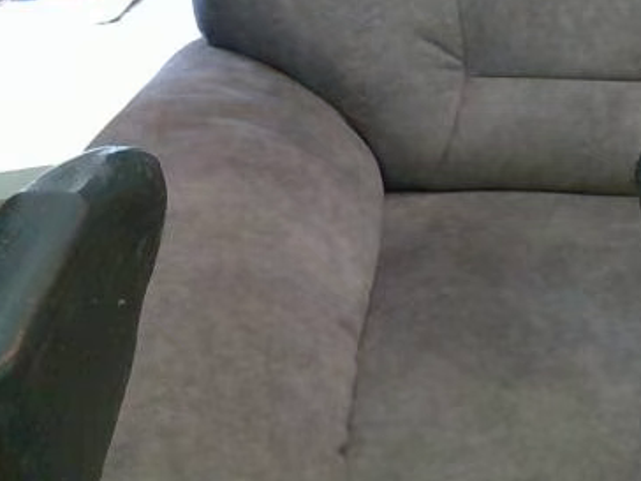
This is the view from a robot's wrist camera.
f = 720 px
Prompt: How far is the point at column 87, row 427 from where the picture was taken?
Response: Depth: 7.4 cm.

Prompt: What is the depth value of the point at column 583, row 184?
Response: The depth is 76.8 cm.

Prompt: Assess if the point at column 483, row 365 is at a larger distance from the camera than the point at column 83, row 222.
Response: Yes.

Prompt: Measure the straight-line distance from the point at column 280, row 363 to the point at column 83, row 222.
Response: 38.8 cm or so.

